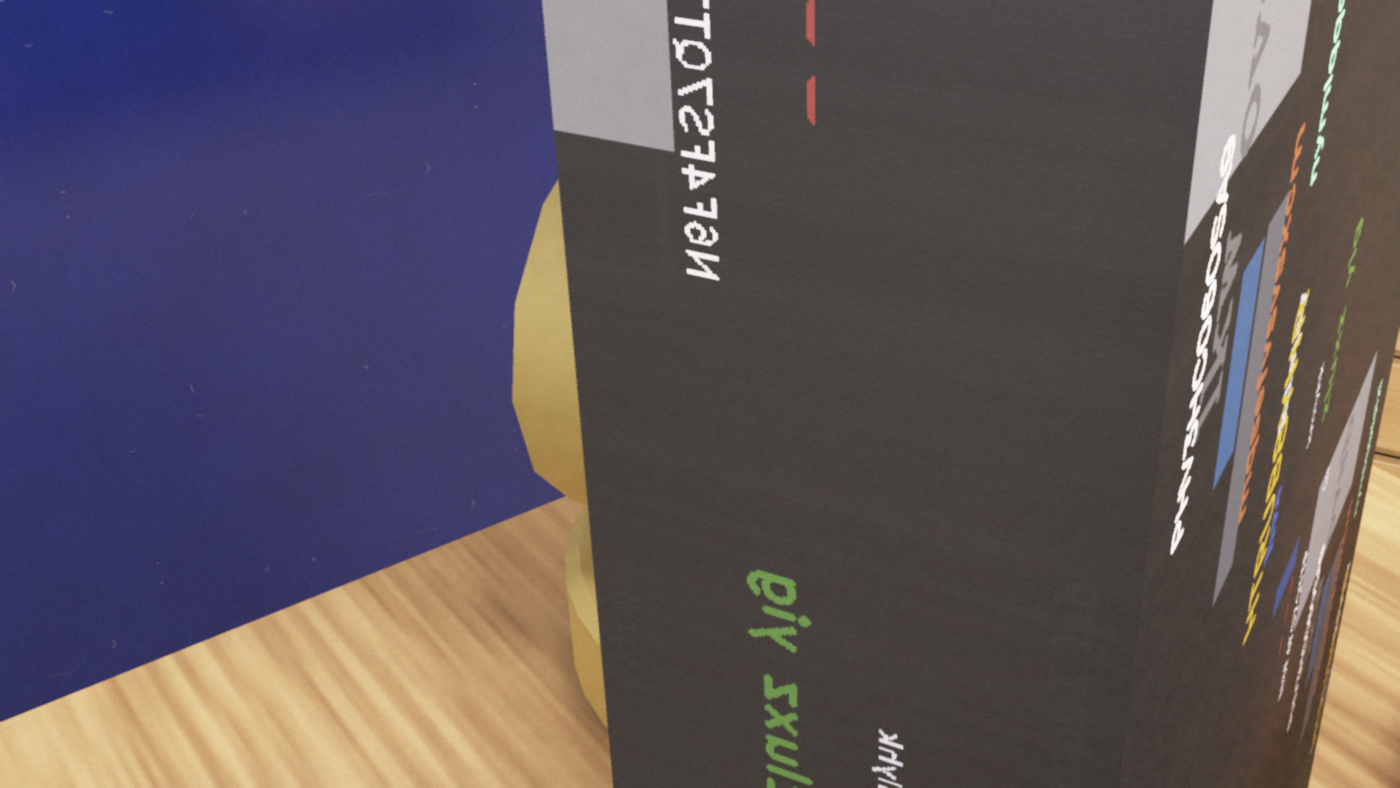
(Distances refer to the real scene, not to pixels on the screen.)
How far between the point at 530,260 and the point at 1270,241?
25.4cm

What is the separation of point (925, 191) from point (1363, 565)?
394mm

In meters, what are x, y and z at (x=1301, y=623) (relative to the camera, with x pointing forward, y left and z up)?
(0.270, -0.096, -0.037)

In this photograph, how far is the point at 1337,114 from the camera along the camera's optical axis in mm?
178

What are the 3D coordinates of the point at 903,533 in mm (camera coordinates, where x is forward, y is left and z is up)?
(149, -18, -12)

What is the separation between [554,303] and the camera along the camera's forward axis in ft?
1.275

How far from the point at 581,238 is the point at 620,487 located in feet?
0.086

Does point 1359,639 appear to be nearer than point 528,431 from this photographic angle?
No

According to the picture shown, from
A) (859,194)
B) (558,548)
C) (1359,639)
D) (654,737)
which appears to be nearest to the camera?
(859,194)

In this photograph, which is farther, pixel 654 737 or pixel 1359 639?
pixel 1359 639

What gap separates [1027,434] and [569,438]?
10.60 inches

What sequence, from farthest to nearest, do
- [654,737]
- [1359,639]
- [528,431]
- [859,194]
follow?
[1359,639] > [528,431] > [654,737] > [859,194]

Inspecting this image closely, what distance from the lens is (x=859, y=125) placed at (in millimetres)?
132

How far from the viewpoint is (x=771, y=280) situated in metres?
0.143

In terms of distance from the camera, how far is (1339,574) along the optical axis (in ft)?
1.037

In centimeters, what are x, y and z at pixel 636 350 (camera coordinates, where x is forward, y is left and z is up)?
(15.4, 0.6, 0.4)

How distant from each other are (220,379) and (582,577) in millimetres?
320

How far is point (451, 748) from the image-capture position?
1.415 ft

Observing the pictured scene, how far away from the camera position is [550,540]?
50.7 centimetres

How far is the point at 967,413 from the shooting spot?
14.0cm

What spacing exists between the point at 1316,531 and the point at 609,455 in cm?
14.1

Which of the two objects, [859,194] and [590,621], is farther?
[590,621]

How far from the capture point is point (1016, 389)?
136mm
